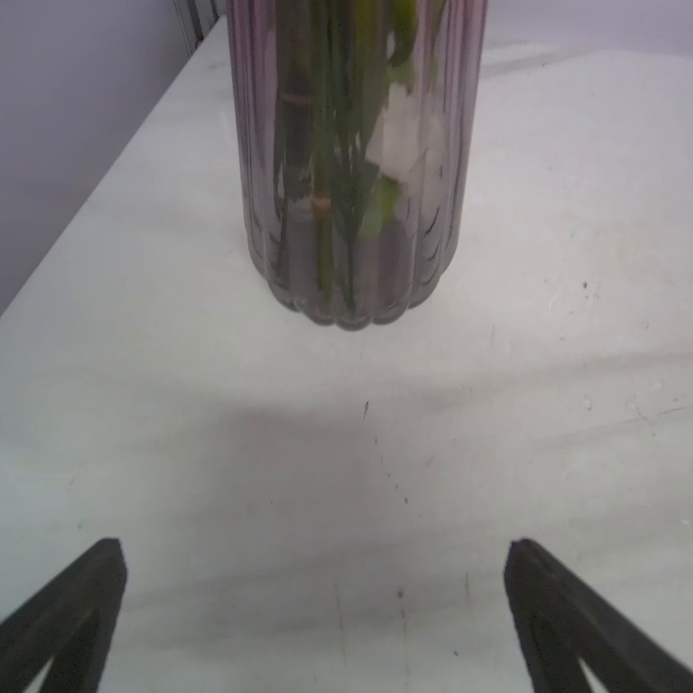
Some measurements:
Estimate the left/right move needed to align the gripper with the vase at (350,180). Right by 0.4 in.
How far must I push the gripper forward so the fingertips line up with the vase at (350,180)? 2.9 in.
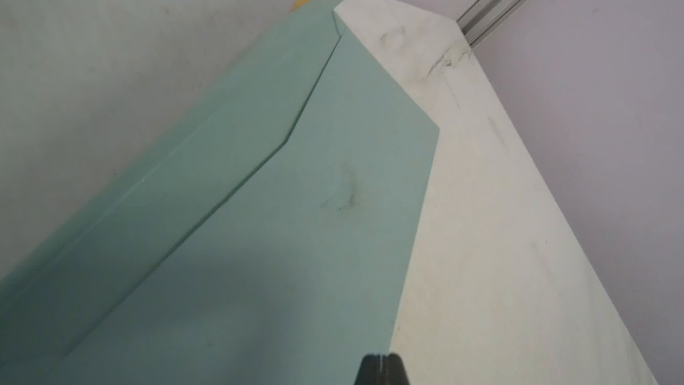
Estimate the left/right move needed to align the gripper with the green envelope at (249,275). Left by 1.9 in.
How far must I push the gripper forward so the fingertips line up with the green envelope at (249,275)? 1.2 in.
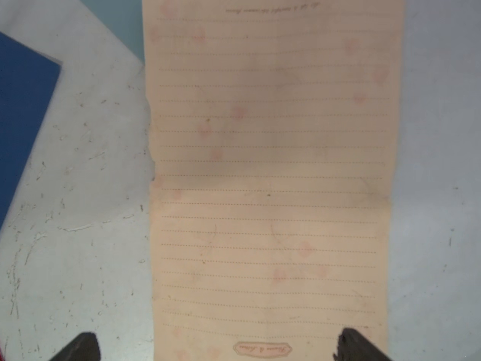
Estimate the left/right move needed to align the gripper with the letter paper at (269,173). Right by 1.2 in.
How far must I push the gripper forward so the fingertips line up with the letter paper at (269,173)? 3.2 in.
